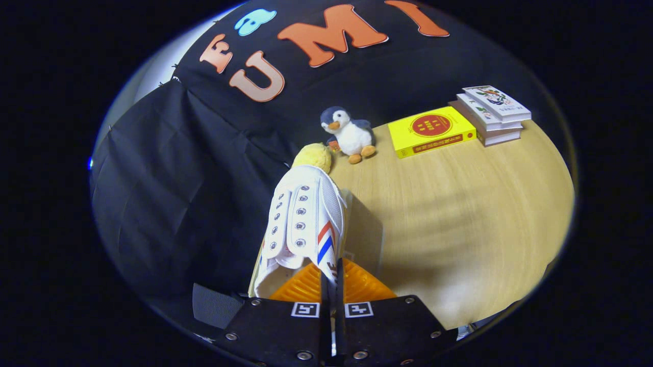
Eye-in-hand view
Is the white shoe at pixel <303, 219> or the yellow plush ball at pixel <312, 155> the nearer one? the white shoe
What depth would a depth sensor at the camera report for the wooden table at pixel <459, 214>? about 273 millimetres
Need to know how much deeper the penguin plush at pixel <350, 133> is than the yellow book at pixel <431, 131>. about 111 millimetres
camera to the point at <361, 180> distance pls about 507 millimetres
